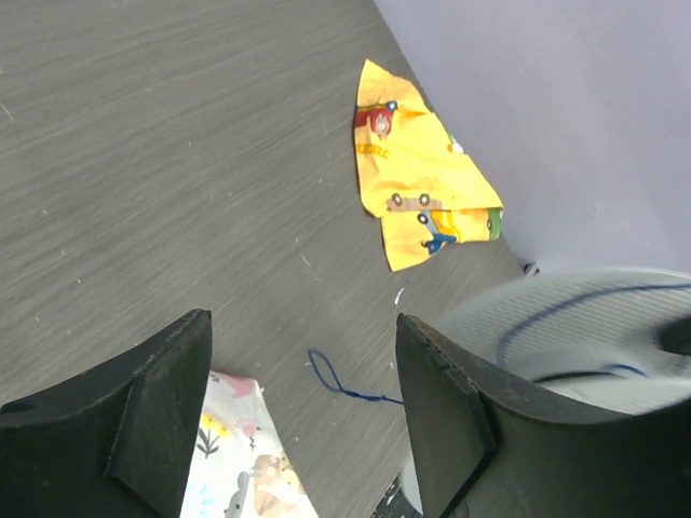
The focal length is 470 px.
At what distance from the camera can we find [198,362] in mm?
129

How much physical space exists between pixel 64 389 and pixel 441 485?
0.254ft

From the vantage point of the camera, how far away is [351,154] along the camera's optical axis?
614 millimetres

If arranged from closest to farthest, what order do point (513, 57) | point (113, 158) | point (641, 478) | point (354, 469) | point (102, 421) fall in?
1. point (641, 478)
2. point (102, 421)
3. point (113, 158)
4. point (354, 469)
5. point (513, 57)

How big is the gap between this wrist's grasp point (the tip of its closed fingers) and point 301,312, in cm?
36.5

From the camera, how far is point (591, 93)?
659 mm

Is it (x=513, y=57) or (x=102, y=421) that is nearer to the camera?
(x=102, y=421)

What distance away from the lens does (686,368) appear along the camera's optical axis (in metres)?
0.248

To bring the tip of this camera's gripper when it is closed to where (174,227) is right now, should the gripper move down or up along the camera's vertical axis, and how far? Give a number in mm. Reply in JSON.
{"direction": "up", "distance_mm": 49}

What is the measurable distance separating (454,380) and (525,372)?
0.602ft

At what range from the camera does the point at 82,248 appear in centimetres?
37.8

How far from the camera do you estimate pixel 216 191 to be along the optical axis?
47.3 centimetres

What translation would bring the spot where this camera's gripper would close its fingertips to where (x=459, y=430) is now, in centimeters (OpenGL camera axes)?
(3.5, -1.3, 6.1)

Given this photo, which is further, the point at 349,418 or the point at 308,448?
the point at 349,418

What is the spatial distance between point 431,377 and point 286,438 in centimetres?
39.7

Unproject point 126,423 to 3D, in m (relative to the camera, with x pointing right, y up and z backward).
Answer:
(-0.038, -0.029, -0.078)

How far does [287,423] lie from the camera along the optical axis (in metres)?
0.468

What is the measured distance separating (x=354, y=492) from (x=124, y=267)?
336 mm

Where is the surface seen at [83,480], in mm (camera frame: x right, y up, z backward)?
(-37, -32, -63)

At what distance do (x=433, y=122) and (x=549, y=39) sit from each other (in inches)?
7.33

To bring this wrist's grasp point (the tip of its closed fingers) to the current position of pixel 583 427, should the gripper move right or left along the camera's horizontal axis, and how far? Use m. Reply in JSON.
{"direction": "right", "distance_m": 0.039}

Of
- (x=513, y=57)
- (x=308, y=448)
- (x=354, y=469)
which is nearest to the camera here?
(x=308, y=448)

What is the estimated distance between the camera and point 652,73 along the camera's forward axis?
610 mm

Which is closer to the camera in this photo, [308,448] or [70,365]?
[70,365]

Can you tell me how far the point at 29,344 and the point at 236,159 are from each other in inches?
10.54

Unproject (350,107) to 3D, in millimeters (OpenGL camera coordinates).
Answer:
(5, 205, -632)

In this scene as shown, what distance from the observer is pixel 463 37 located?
0.712 metres
